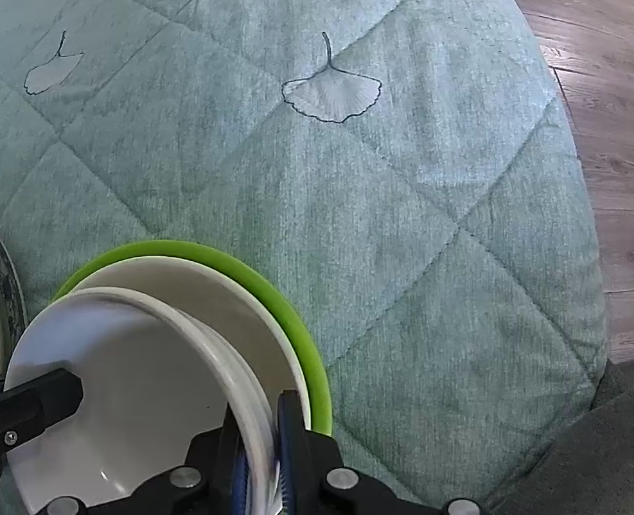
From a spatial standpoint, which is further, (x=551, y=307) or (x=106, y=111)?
(x=106, y=111)

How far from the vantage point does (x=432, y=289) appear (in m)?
0.158

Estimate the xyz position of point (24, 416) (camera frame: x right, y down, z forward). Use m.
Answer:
(-0.097, 0.052, 0.097)

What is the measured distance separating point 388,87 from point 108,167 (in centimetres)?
14.3

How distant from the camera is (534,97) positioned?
168mm

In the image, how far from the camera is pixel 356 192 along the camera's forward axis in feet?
0.544

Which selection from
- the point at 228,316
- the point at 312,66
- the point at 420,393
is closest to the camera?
the point at 228,316

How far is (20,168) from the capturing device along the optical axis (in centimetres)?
17.9

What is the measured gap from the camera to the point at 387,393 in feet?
0.502

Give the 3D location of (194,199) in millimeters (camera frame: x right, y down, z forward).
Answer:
(-55, -27, 170)

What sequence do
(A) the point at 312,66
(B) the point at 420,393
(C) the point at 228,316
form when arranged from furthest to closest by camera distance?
(A) the point at 312,66 → (B) the point at 420,393 → (C) the point at 228,316

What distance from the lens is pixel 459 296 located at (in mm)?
157

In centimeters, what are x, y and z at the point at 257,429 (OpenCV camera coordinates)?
(-1.5, 4.6, 9.6)

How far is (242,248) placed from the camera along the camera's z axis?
165 mm

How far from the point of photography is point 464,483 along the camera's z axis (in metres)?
0.145

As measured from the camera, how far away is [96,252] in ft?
0.553

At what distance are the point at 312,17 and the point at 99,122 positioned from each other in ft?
0.415

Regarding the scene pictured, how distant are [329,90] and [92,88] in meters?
0.134

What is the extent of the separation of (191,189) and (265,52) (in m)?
0.081

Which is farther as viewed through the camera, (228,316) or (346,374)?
(346,374)

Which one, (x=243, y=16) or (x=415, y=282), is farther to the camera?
(x=243, y=16)

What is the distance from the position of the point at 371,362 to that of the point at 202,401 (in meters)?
0.069

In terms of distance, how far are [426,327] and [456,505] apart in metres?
0.093
